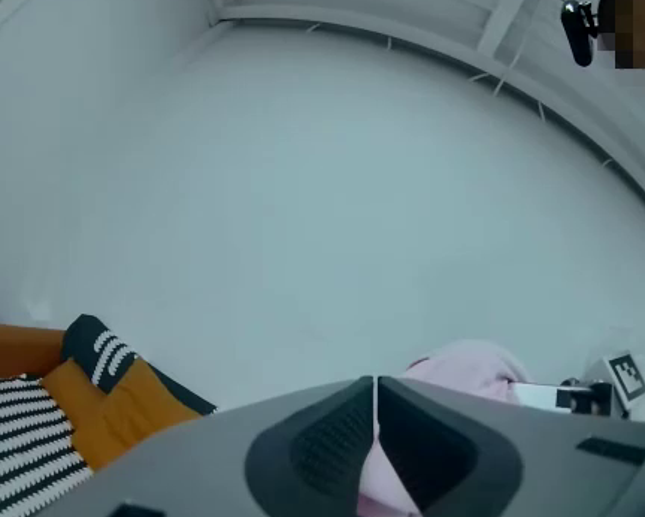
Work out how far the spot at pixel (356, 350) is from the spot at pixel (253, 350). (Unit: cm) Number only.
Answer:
33.8
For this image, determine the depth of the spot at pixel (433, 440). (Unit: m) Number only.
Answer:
0.058
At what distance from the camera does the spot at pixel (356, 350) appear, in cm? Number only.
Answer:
69.8
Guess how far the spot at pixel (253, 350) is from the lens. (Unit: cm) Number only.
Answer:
71.7
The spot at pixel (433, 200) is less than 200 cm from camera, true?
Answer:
yes
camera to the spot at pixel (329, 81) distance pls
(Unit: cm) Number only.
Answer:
106.1
